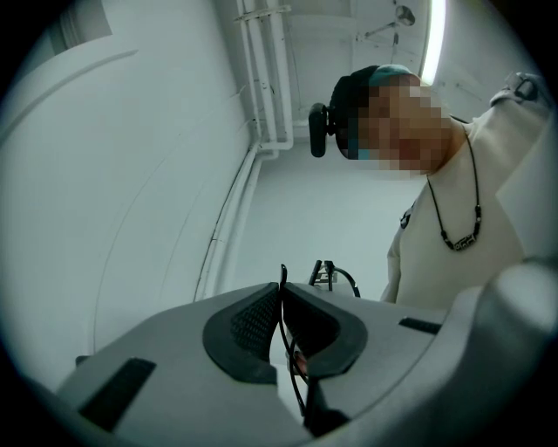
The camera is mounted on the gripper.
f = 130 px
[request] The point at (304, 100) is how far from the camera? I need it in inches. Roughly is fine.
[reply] about 54 in
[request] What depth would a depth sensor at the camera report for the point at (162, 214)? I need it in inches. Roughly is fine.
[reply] about 18 in
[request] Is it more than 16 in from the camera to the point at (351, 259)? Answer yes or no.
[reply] yes
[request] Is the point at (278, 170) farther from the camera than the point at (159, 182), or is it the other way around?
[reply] the point at (278, 170)
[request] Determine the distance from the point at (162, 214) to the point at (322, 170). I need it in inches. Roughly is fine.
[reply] about 59 in
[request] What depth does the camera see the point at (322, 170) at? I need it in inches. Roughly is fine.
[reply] about 56 in
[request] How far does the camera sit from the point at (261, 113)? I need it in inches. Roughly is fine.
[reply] about 45 in
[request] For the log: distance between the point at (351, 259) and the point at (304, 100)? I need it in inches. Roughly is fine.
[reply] about 77 in
